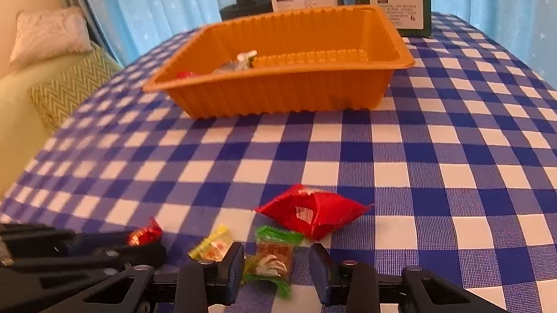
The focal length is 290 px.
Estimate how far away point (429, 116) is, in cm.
25.9
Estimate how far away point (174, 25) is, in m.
1.02
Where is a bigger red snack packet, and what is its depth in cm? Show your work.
Location: (309, 212)
Opposite edges: (304, 234), (319, 189)
Apparent size = √((319 − 304)² + (234 − 189)²) = 47 px
Physical size ≈ 2.8 cm
Depth = focal length × physical size ÷ apparent size = 290 × 2.8 ÷ 47 = 17.3 cm
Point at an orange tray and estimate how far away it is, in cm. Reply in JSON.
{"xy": [350, 63], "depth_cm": 23.3}
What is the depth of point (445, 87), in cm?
29.6
